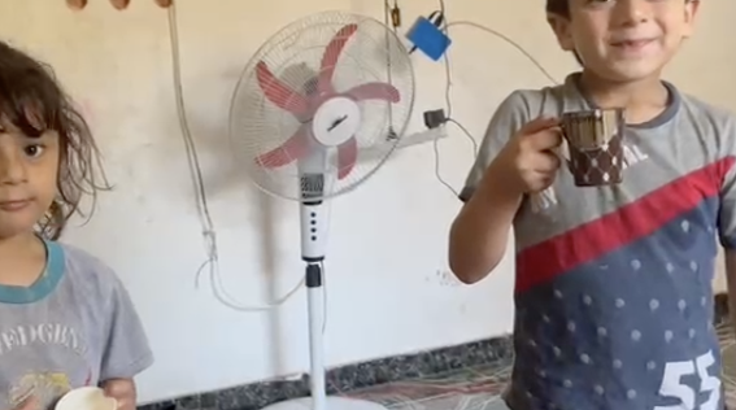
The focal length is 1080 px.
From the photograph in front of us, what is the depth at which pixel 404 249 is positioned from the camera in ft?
10.1

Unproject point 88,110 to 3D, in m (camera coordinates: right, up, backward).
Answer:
(-0.67, 0.23, -2.58)

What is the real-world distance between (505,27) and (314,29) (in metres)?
0.86

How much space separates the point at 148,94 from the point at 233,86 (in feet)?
0.73

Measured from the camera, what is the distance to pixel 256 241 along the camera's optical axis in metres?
2.86

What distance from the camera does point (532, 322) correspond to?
4.03 feet

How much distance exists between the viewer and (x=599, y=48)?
1156mm

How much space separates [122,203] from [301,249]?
18.3 inches

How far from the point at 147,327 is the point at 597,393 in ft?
5.79

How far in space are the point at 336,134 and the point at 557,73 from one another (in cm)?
105

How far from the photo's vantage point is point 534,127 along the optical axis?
1093mm

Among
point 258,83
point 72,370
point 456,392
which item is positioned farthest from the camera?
point 456,392

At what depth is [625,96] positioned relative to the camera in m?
1.21

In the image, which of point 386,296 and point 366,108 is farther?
point 386,296

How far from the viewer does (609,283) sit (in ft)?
3.85

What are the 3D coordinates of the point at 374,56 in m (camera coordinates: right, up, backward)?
(0.01, 0.35, -2.57)

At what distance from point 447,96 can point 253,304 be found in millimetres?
814

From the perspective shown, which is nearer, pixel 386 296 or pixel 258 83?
pixel 258 83

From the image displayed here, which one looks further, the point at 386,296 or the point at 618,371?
the point at 386,296

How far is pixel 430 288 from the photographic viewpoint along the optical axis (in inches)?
124

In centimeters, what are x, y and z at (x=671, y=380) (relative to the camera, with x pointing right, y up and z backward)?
(33, -19, -118)

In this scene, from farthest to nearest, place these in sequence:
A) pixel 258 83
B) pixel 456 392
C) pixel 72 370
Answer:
pixel 456 392, pixel 258 83, pixel 72 370

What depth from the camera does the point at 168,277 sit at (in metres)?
2.75
